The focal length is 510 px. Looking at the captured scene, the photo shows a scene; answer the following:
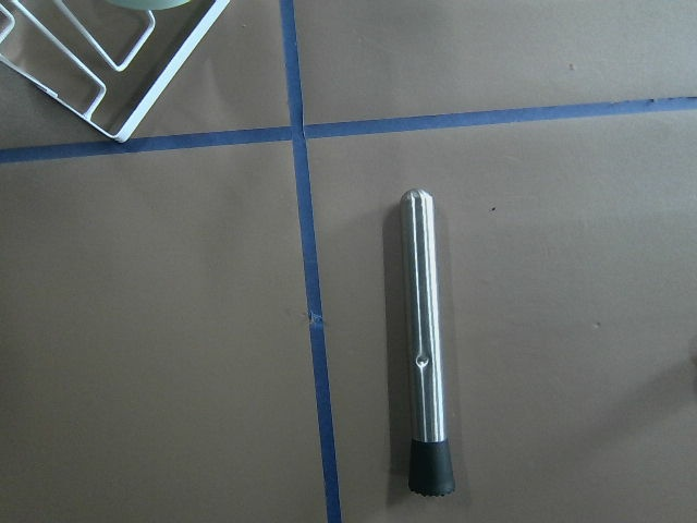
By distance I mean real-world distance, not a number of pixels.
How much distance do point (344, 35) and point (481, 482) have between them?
33.7 centimetres

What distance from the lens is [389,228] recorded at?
36.5 centimetres

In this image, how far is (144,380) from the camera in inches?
13.87

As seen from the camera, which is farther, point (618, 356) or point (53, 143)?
point (618, 356)

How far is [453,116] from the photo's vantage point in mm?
369

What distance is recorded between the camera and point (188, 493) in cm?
35.3

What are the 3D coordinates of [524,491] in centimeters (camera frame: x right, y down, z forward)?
(12.8, 16.6, 36.8)

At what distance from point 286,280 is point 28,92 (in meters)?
0.221

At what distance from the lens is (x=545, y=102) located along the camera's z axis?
14.67 inches

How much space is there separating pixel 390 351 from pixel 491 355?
0.243 ft

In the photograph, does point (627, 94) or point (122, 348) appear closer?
point (122, 348)

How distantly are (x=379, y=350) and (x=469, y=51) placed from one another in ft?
0.744

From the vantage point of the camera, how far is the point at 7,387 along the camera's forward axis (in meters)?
0.346

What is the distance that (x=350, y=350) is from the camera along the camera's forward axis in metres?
0.362

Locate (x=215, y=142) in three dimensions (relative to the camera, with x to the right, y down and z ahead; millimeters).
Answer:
(-94, -86, 357)

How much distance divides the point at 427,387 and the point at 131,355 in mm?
206

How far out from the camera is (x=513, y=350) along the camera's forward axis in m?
0.369

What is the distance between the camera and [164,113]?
1.165ft

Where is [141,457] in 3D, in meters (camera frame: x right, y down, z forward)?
(-0.144, 0.134, 0.352)

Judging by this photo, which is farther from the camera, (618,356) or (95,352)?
(618,356)

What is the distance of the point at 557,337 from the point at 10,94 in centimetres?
42.4
